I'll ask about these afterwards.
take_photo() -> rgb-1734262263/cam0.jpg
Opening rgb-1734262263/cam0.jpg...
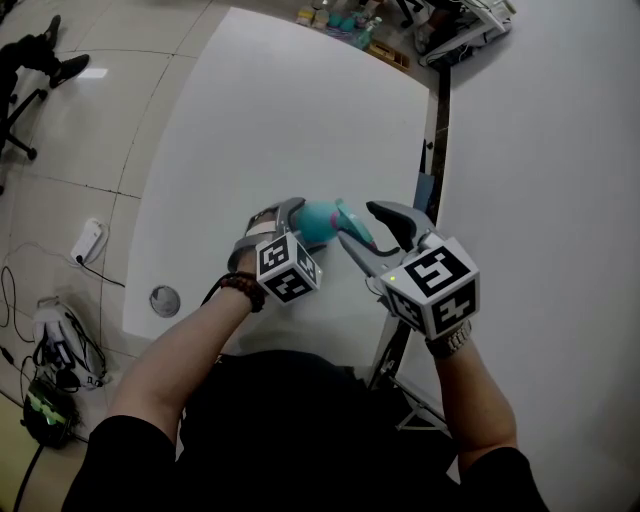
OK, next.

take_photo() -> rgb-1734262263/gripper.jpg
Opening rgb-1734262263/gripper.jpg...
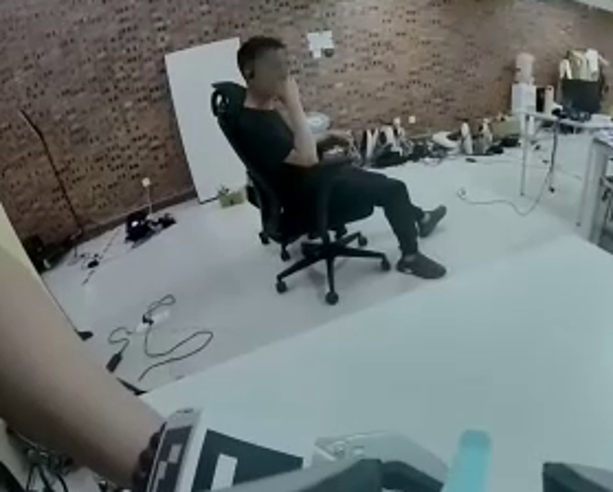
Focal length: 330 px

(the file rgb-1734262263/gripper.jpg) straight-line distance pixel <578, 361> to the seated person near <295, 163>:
135 centimeters
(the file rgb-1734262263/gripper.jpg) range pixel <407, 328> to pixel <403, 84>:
473 centimeters
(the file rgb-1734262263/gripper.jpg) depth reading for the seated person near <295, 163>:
148 centimeters
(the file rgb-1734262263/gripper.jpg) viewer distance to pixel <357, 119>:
448 centimeters
